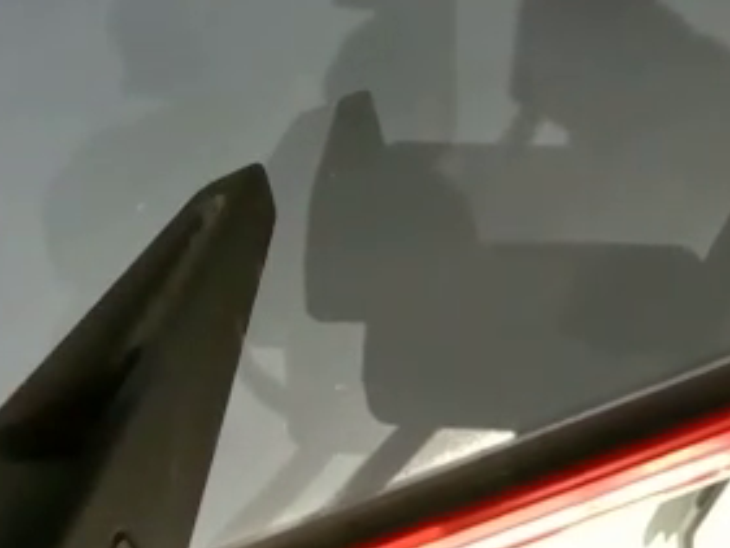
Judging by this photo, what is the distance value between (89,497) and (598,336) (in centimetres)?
10.9

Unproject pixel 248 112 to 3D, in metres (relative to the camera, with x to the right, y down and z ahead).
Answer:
(-0.024, -0.034, 0.188)

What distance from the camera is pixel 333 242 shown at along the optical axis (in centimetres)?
18.3

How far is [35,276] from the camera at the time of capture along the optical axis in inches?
7.95

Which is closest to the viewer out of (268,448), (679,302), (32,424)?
(32,424)

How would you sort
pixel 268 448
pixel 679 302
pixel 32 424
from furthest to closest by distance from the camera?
pixel 268 448 → pixel 679 302 → pixel 32 424

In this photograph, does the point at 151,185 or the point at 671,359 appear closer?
the point at 671,359

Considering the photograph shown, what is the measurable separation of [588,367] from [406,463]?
0.139ft

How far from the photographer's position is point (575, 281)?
16.9 centimetres

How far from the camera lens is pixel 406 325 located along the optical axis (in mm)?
179

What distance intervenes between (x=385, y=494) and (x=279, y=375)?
0.109 feet

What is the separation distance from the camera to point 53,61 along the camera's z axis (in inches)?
7.92

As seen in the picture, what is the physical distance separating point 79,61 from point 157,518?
0.128 m

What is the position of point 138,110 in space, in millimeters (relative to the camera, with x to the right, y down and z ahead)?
(-47, -35, 195)

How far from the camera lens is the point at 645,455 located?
0.547 feet

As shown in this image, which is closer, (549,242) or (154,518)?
(154,518)

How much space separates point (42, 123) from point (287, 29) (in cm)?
5.8

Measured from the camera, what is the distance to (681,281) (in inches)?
6.41

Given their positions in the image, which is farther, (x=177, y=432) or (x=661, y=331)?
(x=661, y=331)

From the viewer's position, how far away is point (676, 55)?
0.533 ft

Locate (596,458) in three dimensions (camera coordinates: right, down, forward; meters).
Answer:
(0.047, 0.038, 0.171)

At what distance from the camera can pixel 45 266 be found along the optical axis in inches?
7.92

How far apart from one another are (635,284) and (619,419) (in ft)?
0.091
